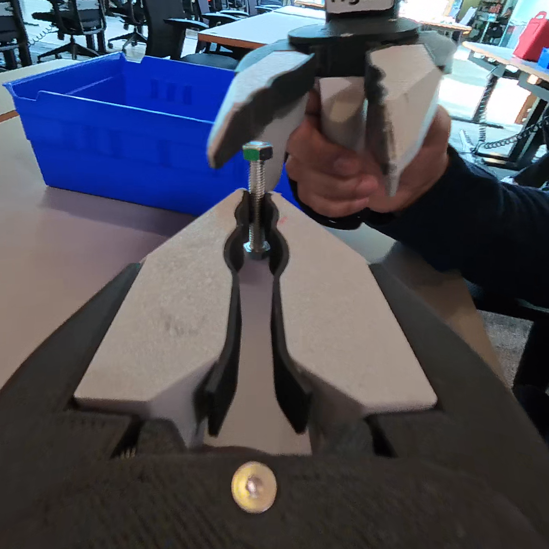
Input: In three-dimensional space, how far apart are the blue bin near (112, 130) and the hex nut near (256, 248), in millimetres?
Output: About 248mm apart.
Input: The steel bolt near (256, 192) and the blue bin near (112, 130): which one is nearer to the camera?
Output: The steel bolt sits closer.
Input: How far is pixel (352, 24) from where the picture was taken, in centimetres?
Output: 19.9cm.
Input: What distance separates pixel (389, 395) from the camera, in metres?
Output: Approximately 0.070m.
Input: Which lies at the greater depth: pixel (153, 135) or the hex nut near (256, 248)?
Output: The more distant is pixel (153, 135).
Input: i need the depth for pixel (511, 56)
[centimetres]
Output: 278.2cm.
